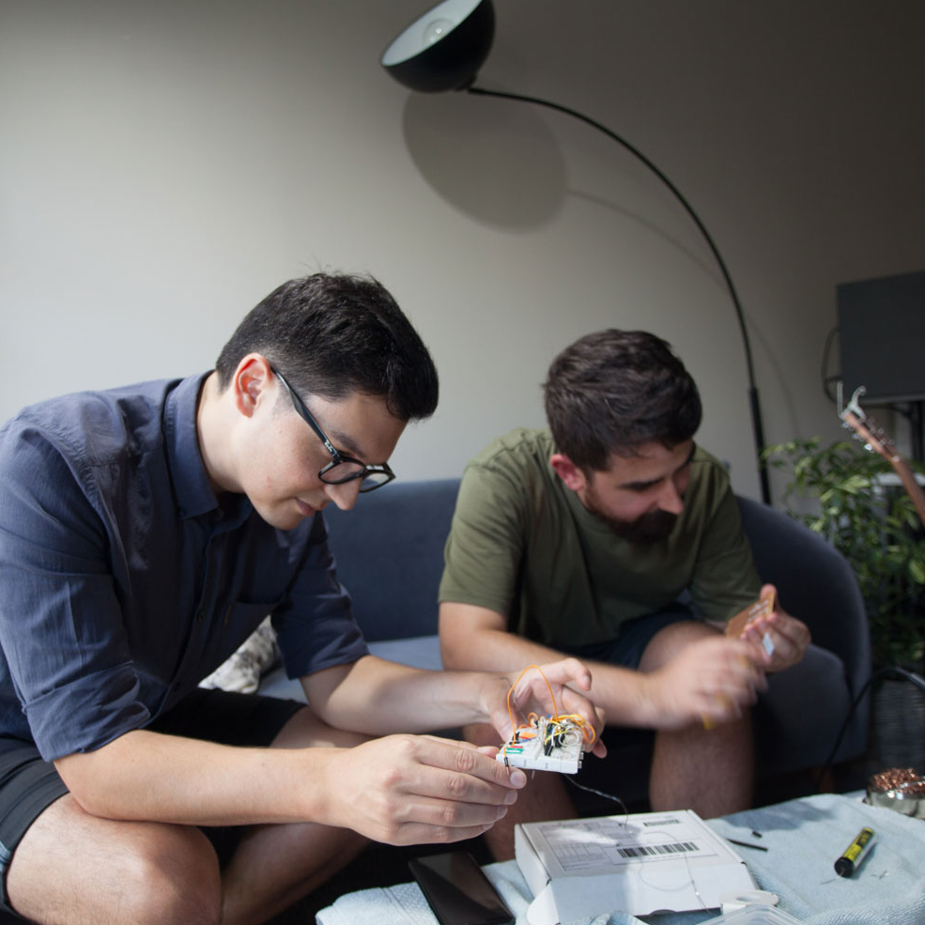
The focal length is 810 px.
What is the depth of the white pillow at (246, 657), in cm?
182.4
